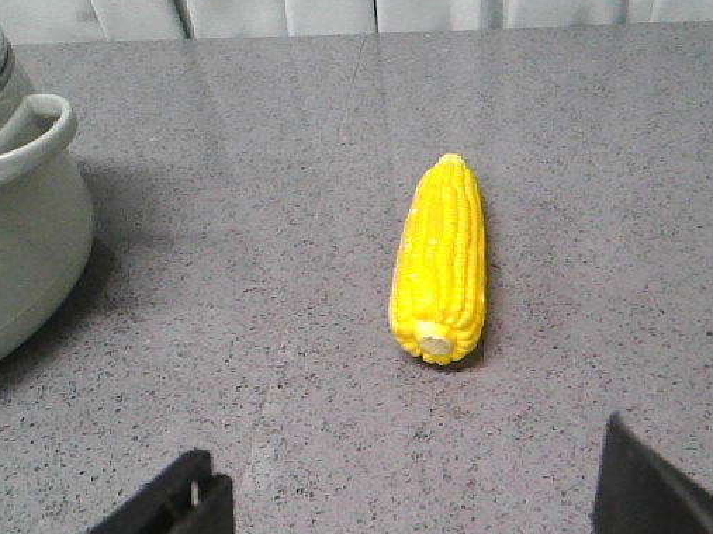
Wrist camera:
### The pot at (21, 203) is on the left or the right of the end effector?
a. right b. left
b.

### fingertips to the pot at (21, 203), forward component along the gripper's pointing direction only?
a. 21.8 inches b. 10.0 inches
b.

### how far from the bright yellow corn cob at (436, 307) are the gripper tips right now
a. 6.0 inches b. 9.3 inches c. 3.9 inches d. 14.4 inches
b.

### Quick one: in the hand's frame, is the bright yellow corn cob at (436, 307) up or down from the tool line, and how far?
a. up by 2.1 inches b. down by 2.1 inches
b.

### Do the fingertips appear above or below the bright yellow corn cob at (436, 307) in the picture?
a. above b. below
b.

